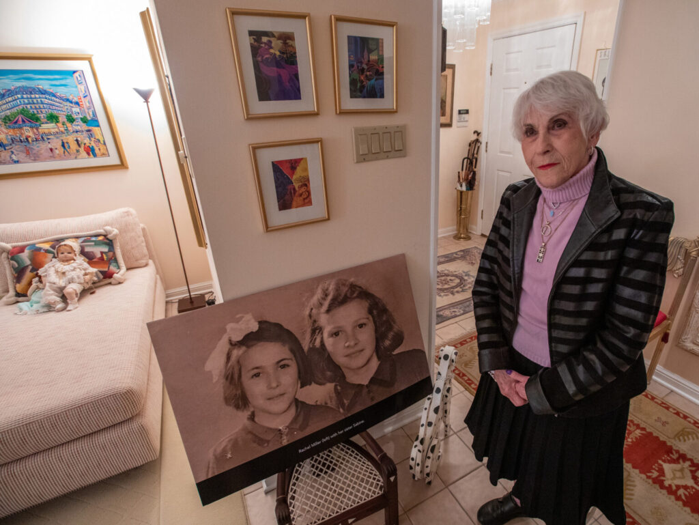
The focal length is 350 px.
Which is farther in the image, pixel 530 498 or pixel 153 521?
pixel 153 521

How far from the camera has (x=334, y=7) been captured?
101cm

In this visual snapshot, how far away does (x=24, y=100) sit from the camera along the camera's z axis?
2295 mm

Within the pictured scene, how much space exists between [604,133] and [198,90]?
2.06 meters

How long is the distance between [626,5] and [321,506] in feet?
8.39

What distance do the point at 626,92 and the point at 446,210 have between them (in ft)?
8.41

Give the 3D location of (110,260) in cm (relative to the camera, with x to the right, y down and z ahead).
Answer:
(-168, -1, 243)

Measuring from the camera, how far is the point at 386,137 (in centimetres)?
121

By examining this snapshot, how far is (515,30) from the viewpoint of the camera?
3.22 m

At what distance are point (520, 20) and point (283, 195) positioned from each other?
3410 mm

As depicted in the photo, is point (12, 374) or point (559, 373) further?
point (12, 374)

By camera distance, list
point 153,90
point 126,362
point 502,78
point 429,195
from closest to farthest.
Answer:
point 429,195, point 126,362, point 153,90, point 502,78

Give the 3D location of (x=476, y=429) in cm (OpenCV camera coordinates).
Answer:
(46, 60, 125)

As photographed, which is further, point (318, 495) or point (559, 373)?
point (318, 495)

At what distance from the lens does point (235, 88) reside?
0.94 metres

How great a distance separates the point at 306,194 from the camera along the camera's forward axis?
1.12 m

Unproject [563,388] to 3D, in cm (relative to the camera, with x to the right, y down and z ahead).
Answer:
(56, 33, 90)

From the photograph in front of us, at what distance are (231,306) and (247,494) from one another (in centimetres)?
101

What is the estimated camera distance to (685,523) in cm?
129

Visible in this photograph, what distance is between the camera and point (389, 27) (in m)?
1.10

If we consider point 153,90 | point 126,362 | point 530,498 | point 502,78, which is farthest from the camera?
point 502,78

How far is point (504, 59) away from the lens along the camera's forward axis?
3395mm

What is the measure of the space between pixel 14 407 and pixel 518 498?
1.94 m
